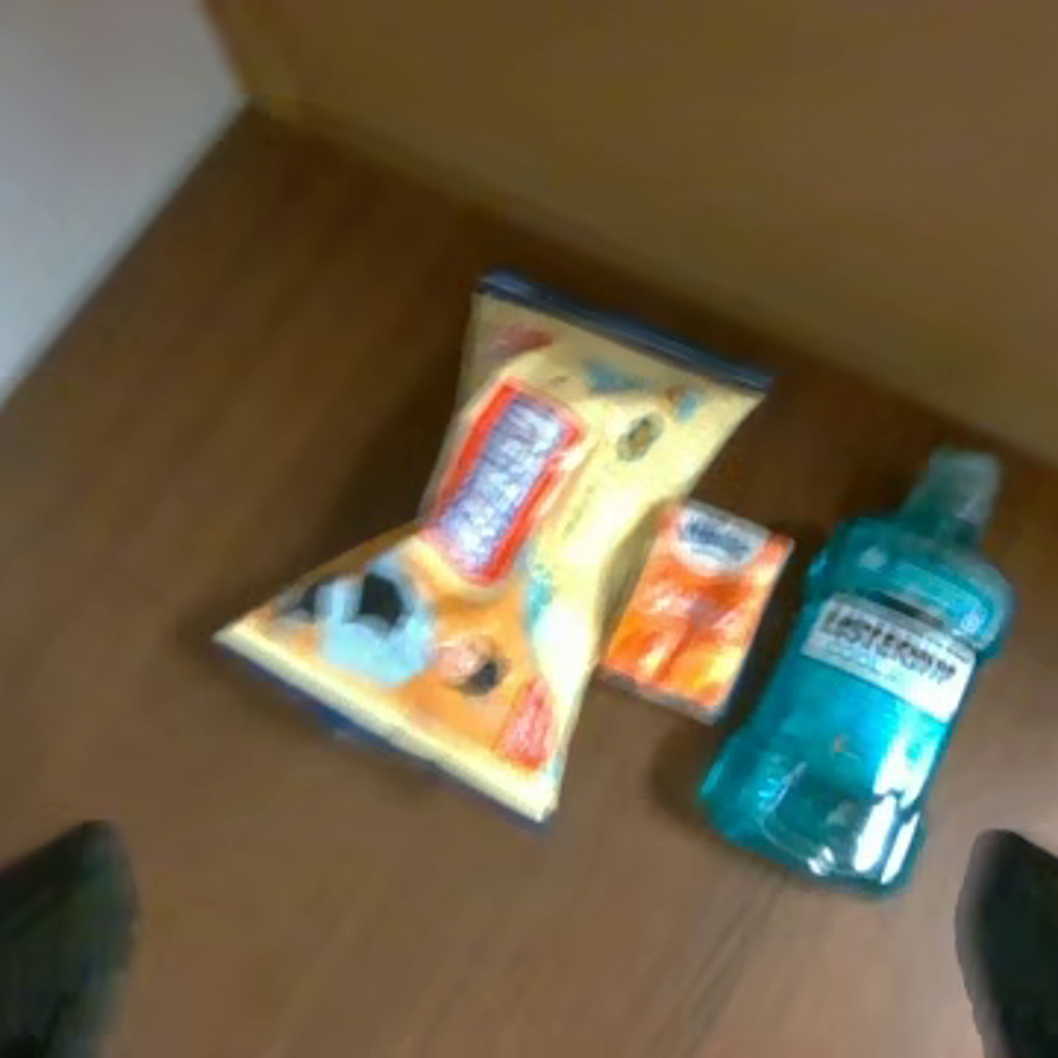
Sweeping a vertical line from the image's left edge toward its right, would it reach the bottle at x=818, y=783 before the snack packet at x=439, y=636?
No
Does a push to the right in the image carry the snack packet at x=439, y=636 toward or away from the bottle at x=818, y=783?
Toward
